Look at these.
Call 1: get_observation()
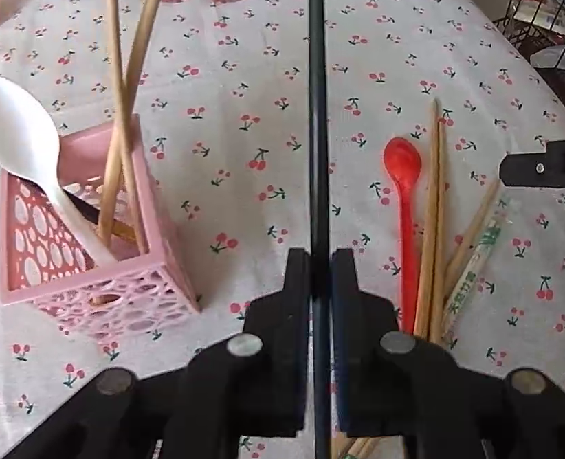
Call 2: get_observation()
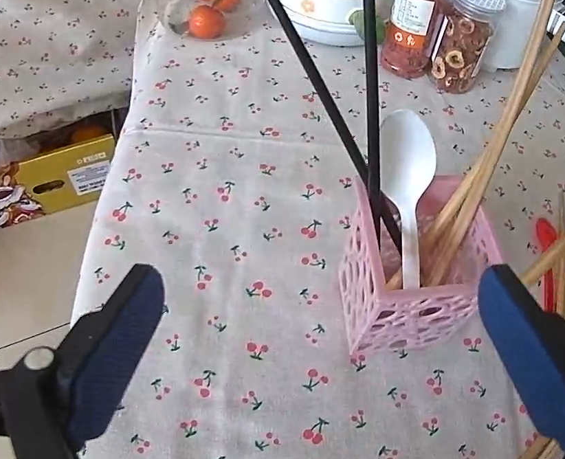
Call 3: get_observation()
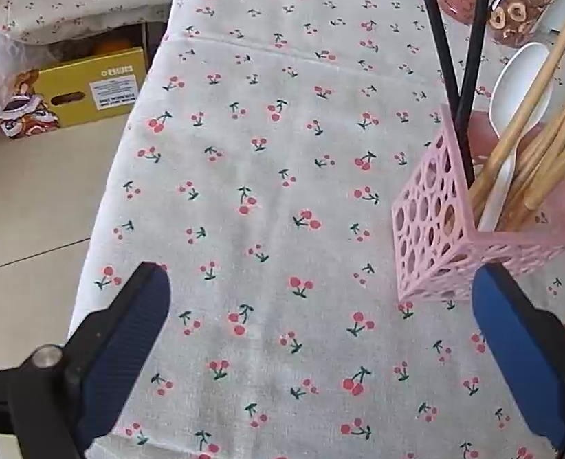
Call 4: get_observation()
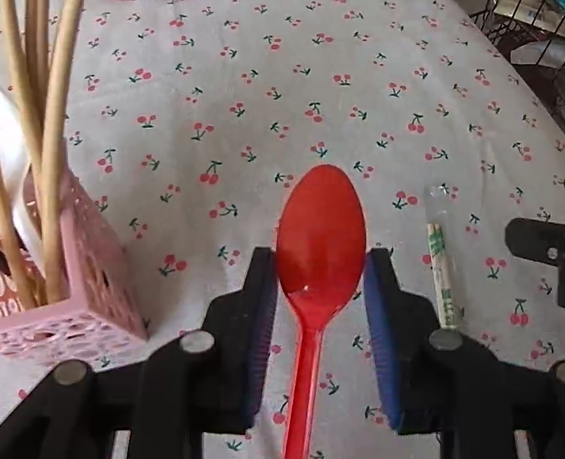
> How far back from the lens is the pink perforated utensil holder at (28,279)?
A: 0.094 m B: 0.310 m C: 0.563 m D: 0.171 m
D
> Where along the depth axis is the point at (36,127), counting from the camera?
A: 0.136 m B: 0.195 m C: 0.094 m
A
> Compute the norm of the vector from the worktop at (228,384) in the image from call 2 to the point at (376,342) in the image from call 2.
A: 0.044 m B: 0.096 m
B
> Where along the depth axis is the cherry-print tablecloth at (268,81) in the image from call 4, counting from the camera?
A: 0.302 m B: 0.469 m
A
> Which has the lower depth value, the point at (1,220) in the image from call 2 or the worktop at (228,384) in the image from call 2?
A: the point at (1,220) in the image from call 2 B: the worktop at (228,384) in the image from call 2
B
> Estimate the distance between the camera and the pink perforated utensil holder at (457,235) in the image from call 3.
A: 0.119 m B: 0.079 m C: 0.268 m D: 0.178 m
D
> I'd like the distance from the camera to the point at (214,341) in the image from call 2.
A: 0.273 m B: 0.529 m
A
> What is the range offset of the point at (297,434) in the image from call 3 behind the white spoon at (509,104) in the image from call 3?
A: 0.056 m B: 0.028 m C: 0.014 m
B
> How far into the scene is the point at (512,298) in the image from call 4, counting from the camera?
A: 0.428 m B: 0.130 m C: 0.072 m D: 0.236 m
D
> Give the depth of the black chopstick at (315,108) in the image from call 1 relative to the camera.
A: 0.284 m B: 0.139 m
B
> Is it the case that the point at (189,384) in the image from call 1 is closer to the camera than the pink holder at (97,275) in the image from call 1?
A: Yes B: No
A
